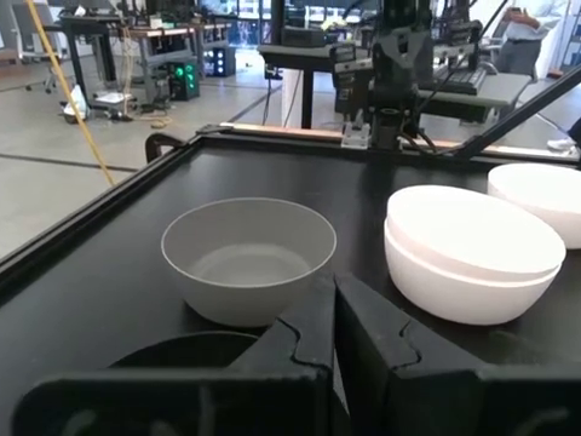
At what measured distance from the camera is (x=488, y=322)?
35.0 cm

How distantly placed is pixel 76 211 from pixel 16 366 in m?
0.241

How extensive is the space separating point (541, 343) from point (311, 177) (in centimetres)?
42.2

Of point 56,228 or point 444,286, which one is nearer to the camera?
point 444,286

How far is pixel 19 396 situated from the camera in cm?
28.9

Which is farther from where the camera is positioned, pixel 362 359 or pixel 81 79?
pixel 81 79

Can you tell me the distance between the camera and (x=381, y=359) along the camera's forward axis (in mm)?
63

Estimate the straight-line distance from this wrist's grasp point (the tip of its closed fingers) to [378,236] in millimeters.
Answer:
408

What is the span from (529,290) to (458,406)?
34.4 cm

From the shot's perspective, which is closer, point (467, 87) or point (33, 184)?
point (467, 87)

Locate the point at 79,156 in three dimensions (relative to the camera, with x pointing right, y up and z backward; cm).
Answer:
(-182.0, 52.6, -339.6)

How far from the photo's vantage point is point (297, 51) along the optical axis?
1287 mm

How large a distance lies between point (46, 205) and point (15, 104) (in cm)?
320.9

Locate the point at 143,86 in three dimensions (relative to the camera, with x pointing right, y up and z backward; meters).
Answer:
(-1.896, 1.694, -5.088)

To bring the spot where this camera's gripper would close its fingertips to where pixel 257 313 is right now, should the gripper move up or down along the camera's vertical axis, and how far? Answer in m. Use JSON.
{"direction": "down", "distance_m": 0.061}

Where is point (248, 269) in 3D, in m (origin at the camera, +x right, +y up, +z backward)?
(-0.045, -0.056, -0.428)

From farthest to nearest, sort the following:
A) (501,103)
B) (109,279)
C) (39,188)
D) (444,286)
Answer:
1. (39,188)
2. (501,103)
3. (109,279)
4. (444,286)

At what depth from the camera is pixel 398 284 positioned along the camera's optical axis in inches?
15.17

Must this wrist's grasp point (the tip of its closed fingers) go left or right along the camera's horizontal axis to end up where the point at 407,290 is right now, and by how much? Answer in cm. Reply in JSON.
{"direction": "right", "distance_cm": 10.1}

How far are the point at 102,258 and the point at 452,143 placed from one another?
0.685 metres

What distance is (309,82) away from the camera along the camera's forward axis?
1.859 metres

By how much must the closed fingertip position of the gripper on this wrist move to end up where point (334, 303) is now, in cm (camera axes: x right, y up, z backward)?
(-0.3, 0.2, 2.5)

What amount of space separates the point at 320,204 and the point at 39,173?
318.7 cm

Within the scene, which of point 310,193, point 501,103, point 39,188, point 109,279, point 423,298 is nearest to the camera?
point 423,298

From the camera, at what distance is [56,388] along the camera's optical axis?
35 millimetres

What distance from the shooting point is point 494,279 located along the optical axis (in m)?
0.318

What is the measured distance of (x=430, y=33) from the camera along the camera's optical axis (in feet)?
1.567
